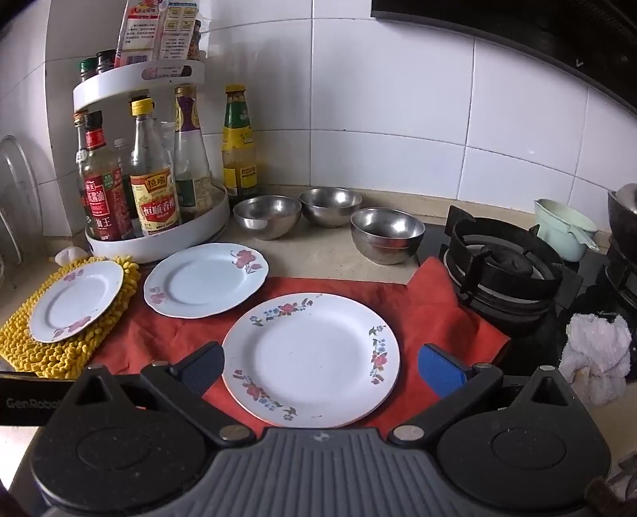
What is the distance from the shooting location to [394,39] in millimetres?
429

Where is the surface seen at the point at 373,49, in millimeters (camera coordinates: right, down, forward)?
(99, -438, 447)

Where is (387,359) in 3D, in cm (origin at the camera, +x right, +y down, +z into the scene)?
(6.3, 8.1, 27.2)

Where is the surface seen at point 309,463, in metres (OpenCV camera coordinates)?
(-0.002, 0.035, 0.048)

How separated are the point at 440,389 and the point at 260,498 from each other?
0.088m

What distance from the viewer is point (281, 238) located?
1.654ft

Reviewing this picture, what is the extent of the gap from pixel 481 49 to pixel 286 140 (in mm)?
466

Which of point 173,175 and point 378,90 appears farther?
point 378,90

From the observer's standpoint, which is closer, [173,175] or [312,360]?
[312,360]

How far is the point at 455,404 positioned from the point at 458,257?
1.192ft

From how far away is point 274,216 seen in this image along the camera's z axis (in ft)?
1.669

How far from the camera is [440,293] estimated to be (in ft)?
1.049

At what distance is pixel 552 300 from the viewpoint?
33.6cm

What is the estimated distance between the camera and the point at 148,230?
0.391 m

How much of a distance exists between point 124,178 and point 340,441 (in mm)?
495

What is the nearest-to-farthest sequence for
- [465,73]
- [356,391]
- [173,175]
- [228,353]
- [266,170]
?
[356,391], [228,353], [173,175], [465,73], [266,170]

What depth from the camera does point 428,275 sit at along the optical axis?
1.175ft

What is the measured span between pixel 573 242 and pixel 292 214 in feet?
1.763

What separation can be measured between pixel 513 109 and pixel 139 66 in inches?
27.12

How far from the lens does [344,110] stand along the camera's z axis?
0.526 metres

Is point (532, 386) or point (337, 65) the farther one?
point (337, 65)

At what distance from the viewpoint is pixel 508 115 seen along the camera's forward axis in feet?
1.548

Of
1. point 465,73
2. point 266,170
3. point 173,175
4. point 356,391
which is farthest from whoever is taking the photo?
point 266,170
